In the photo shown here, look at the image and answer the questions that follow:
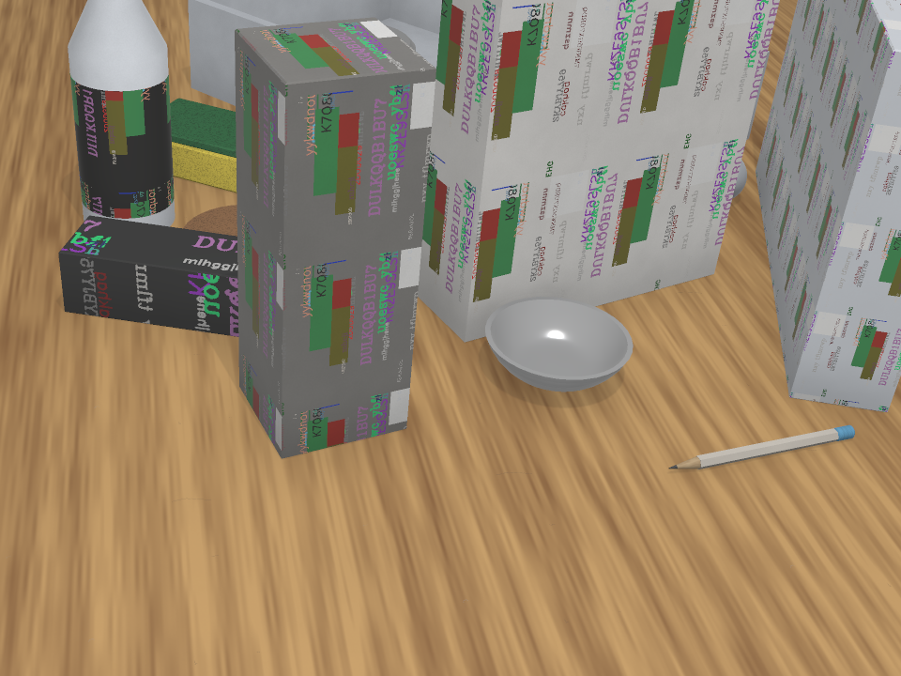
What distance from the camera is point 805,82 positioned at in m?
0.80

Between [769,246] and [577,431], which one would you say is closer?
[577,431]

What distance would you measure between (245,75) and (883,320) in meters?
0.36

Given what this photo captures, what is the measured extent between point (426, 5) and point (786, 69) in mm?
386

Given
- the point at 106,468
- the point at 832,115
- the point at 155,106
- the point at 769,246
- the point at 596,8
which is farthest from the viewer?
the point at 769,246

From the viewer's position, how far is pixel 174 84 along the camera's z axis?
0.99 meters

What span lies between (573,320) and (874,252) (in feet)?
0.57

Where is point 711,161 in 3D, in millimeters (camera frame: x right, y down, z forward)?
(161, -109, 749)

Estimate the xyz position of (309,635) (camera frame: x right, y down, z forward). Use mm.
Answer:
(-61, 127, 521)

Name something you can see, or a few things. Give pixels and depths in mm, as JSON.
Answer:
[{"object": "pencil", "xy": [767, 448], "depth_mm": 647}]

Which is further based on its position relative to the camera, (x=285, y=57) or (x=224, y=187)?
(x=224, y=187)

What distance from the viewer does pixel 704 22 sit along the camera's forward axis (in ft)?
2.25

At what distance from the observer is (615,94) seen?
677 millimetres

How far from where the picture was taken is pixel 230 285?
0.68 meters

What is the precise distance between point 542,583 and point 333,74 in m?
0.25

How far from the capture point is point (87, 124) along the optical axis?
74.4 centimetres

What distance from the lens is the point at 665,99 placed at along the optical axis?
70.0 cm

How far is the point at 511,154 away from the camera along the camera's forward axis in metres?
0.66
